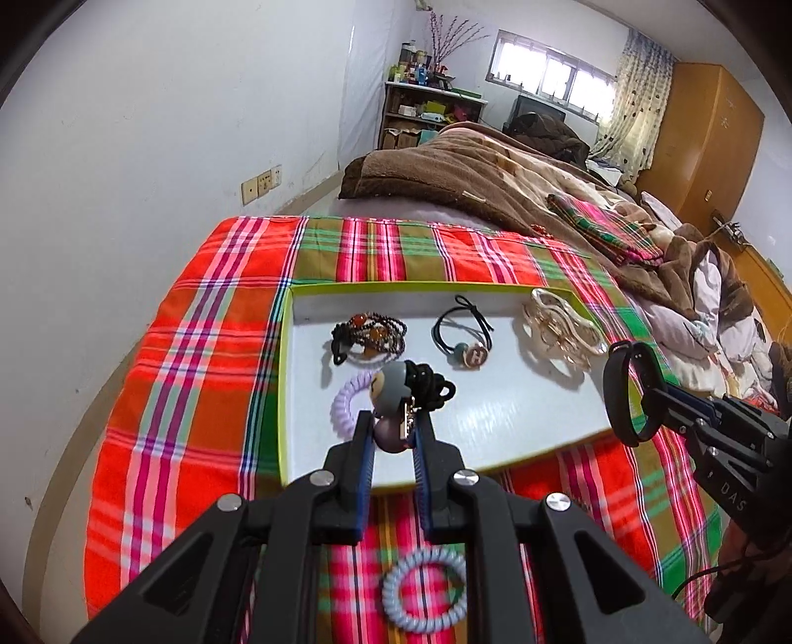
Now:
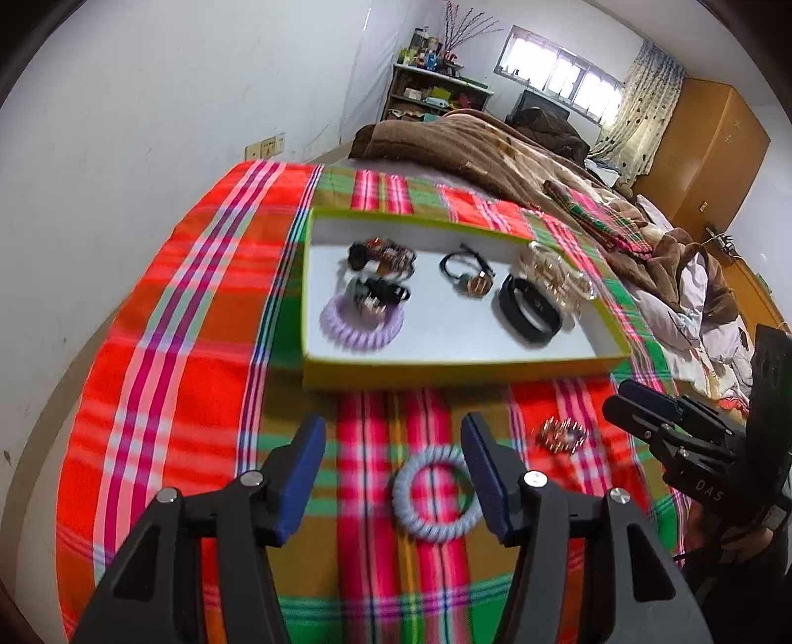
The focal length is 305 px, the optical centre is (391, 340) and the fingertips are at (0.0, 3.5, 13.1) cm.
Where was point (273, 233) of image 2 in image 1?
[255, 312]
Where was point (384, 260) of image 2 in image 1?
[370, 342]
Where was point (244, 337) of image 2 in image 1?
[231, 440]
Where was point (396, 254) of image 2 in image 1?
[383, 330]
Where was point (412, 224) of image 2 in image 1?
[400, 290]
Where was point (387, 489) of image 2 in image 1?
[377, 589]
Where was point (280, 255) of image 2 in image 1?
[263, 339]
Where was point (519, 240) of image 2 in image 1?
[522, 288]
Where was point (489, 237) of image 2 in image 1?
[487, 290]
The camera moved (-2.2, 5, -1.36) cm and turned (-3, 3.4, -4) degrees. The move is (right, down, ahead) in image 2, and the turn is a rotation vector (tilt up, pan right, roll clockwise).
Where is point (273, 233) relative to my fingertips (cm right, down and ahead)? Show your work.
Match in image 1: (255, 312)
Lens distortion: too large to triangulate
Estimated depth ≈ 24.3 cm
Right of the camera ≈ -10.4 cm
Down from the camera ≈ -9.4 cm
Offset = (right, down, depth) - fingertips = (-10.4, -9.4, 24.3) - (0.0, 3.5, 13.1) = (-10.4, -12.9, 11.2) cm
Between the fingers? no
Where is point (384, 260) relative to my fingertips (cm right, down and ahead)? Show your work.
Match in image 1: (370, 342)
Lens distortion: small
Without the rotation = (370, 342) rotated by (3, -3.4, 4) degrees = (352, 324)
Parallax in y = 324 - 260 = 64 px
Pixels from centre = 324 - 340 = -16 px
Depth = (focal length × move down - pixels from centre × move ahead) / parallax = (305 × 5 - (-16) × (-1.36)) / 64 = (1525 - 21.76) / 64 = 1503.24 / 64 = 23.5 cm
Right of the camera ≈ -0.5 cm
Down from the camera ≈ -6.3 cm
Offset = (right, down, depth) - fingertips = (-0.5, -6.3, 23.5) - (0.0, 3.5, 13.1) = (-0.5, -9.8, 10.4) cm
Between the fingers? no
